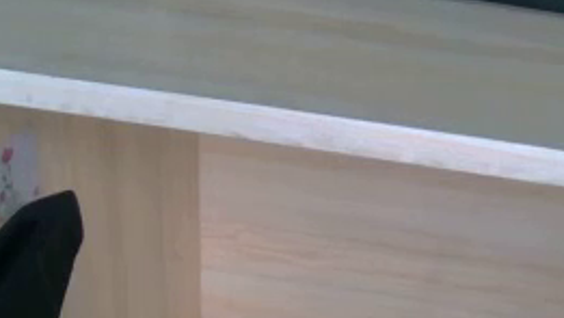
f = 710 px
What distance separates the spot at (251, 265) from the camera?
0.949 meters.
What's the distance from my viewpoint to the spot at (424, 200)?
The spot at (424, 200) sits about 0.857 meters away.
Is the spot at (247, 228) nearer to the point the photo was taken from than the spot at (392, 124)?
No
Please compute the straight-line distance between the spot at (251, 265) and the spot at (452, 193).
Looks like 0.287 meters.
